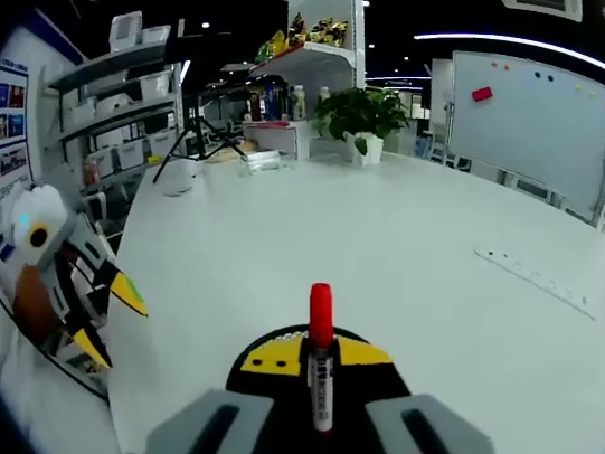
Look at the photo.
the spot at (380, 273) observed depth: 32 centimeters
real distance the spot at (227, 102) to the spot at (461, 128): 691 centimeters
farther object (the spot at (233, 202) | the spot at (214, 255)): the spot at (233, 202)
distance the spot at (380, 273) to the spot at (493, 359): 20 centimeters
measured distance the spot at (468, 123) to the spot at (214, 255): 124 centimeters
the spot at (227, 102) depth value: 617 centimeters
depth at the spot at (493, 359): 16 centimeters
